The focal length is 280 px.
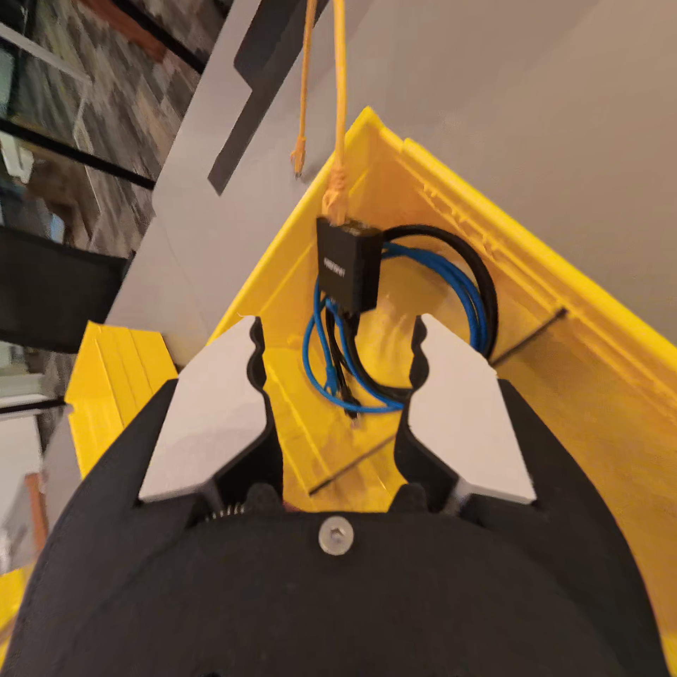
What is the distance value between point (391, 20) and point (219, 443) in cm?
37.5

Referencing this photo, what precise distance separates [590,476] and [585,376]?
0.062 meters

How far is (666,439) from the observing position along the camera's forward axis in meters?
0.159

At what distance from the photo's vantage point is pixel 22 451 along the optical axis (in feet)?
11.576

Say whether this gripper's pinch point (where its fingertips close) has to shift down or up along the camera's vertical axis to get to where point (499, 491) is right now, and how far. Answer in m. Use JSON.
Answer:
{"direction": "down", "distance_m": 0.042}

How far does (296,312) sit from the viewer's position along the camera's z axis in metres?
0.263

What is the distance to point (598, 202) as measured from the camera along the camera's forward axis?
17.8cm

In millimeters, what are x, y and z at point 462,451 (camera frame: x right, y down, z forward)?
(29, 27, 67)

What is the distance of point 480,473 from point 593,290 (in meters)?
0.082

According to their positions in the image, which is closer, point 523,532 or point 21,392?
point 523,532

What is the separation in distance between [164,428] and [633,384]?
20.5 centimetres

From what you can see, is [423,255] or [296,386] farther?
[296,386]

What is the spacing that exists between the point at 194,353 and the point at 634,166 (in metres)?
0.519

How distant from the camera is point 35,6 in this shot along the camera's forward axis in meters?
3.895

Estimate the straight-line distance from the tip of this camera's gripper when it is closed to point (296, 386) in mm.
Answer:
148

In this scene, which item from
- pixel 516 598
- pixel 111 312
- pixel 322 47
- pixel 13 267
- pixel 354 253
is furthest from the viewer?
pixel 13 267

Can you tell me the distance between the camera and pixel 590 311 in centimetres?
10.7

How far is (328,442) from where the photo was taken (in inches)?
9.96

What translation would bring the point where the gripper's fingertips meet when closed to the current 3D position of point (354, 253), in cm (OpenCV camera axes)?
(0.9, -4.0, 2.5)

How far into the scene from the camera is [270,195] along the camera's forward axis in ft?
1.142

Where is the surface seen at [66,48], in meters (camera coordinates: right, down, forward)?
(-3.042, -3.252, 3.181)

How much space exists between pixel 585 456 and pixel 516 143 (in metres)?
0.217

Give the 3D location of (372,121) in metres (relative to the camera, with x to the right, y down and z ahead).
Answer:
(0.019, -0.121, 0.158)

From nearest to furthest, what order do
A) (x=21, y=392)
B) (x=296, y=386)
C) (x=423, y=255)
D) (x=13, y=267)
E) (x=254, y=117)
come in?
(x=423, y=255) < (x=296, y=386) < (x=254, y=117) < (x=13, y=267) < (x=21, y=392)

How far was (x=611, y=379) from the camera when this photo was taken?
17.1 cm

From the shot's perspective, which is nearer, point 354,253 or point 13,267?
point 354,253

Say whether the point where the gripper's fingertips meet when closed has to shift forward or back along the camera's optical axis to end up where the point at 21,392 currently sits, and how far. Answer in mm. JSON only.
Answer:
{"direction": "forward", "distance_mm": 3576}
